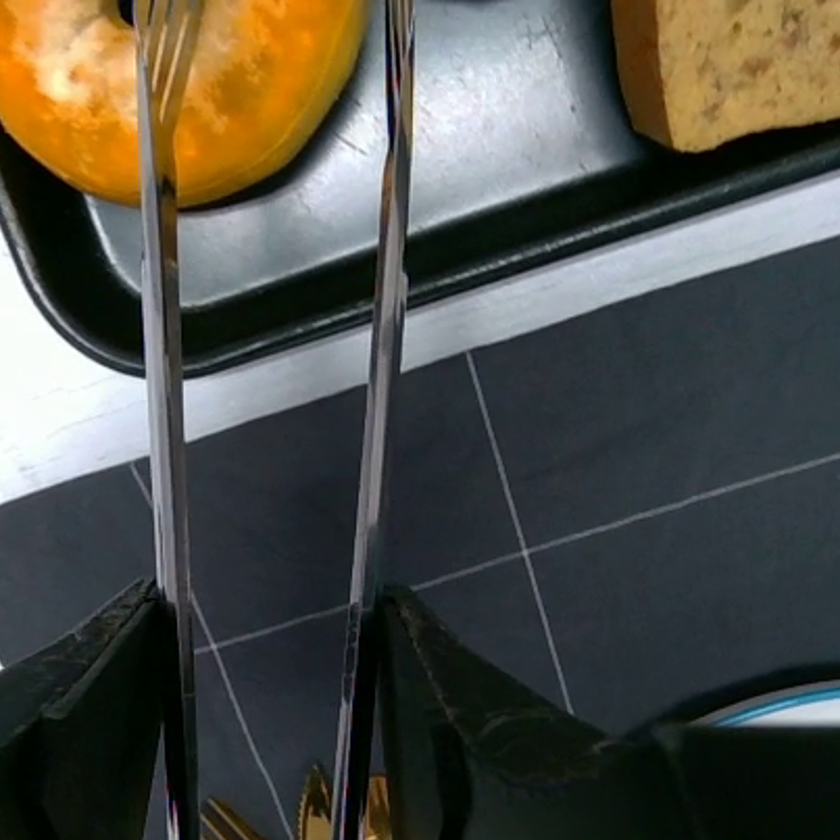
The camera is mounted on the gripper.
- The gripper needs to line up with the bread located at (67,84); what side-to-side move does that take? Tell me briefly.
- Approximately 47 millimeters to the left.
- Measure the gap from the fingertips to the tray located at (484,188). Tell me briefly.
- 127 millimeters, roughly.
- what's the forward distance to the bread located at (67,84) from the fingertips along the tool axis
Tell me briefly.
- 104 millimeters.
